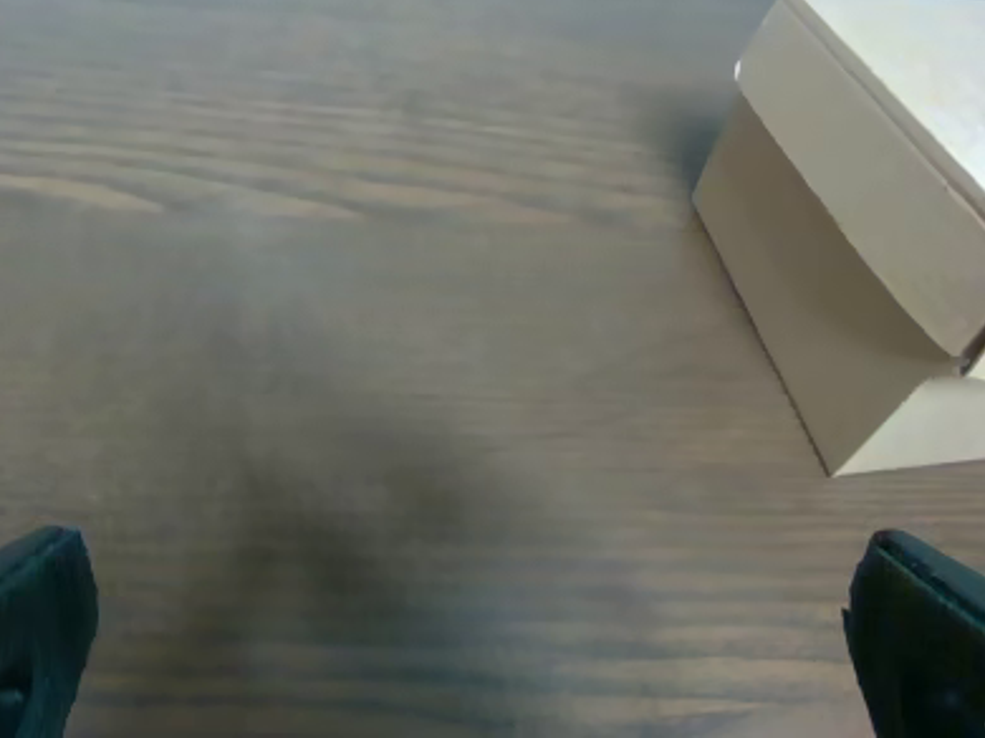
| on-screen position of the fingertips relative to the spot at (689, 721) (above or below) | above |
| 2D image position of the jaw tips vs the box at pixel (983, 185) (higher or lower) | lower |
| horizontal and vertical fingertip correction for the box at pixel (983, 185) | 12.9 centimeters to the right, 0.5 centimeters up |
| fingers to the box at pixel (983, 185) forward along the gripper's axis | 12.2 centimeters |
